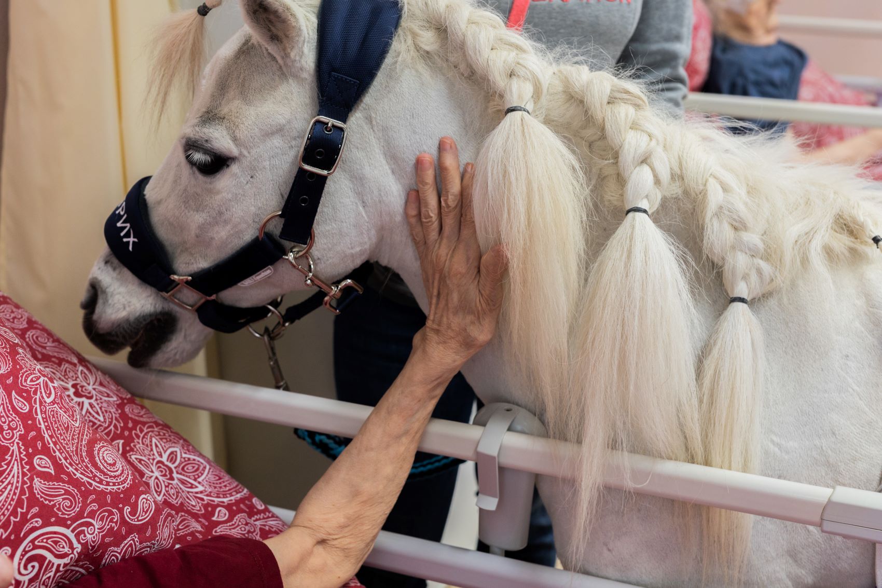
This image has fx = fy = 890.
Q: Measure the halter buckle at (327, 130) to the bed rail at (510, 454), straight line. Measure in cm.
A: 31.1 centimeters
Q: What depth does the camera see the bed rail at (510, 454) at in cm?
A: 75.3 centimeters
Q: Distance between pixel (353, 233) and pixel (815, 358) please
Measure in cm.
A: 40.2 centimeters
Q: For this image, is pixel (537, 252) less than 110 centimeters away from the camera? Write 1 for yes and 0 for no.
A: 1
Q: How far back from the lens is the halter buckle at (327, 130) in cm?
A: 73.7 centimeters
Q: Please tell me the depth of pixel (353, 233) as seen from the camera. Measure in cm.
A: 78.7 centimeters
